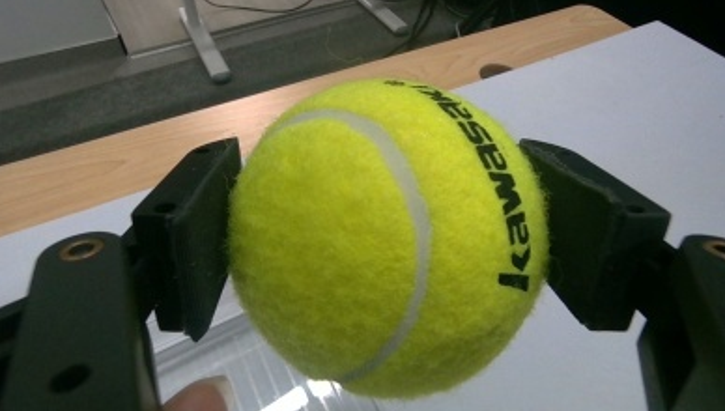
depth reading for the spot at pixel <570, 88>: 43 cm
depth reading for the spot at pixel <684, 141>: 40 cm
camera range to the spot at pixel <552, 27>: 55 cm
measured depth of the spot at pixel <318, 152>: 8 cm
estimated 3D distance, the spot at pixel <684, 141> to the spot at pixel <552, 27>: 24 cm
excess range of the spot at pixel <518, 103> relative to the spot at pixel <501, 357>: 16 cm
the spot at pixel <318, 152> to the spot at pixel <501, 357> dist: 22 cm
